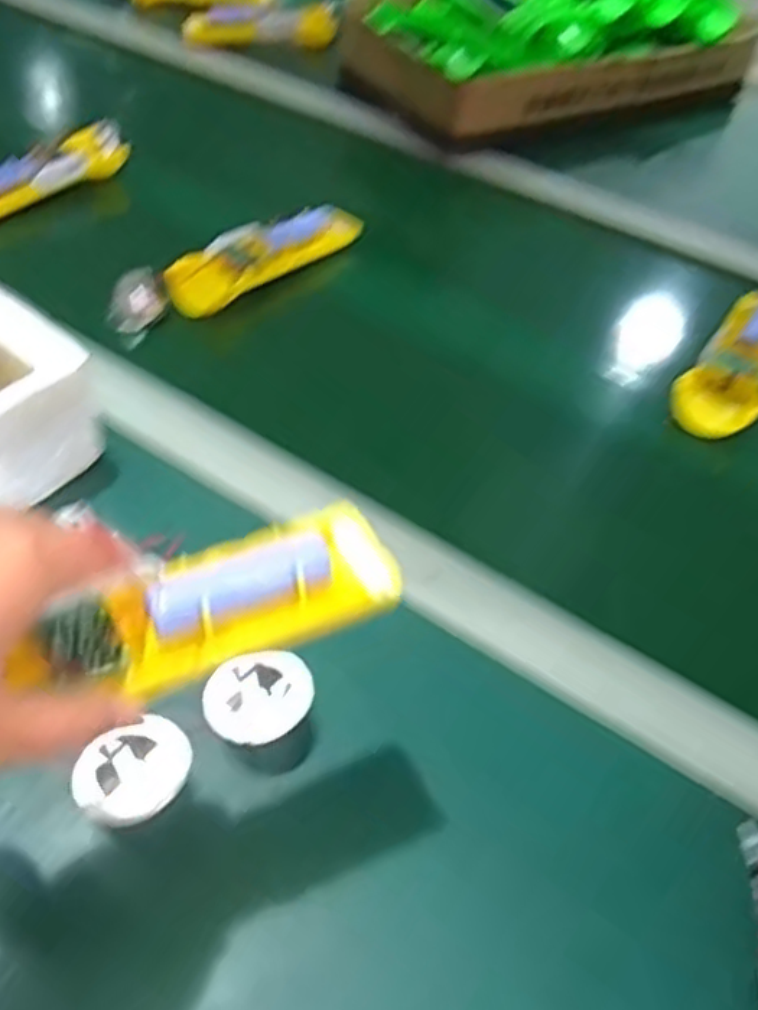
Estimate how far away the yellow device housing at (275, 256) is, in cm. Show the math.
Edge pixels: (169, 301), (348, 213)
Physical span: about 15.6 cm
Apparent span = sqrt((348 - 169)^2 + (301 - 213)^2) = 199 px
Focal length: about 880 px
Depth = focal length * physical span / apparent span = 880 * 15.6 / 199 = 69.0 cm
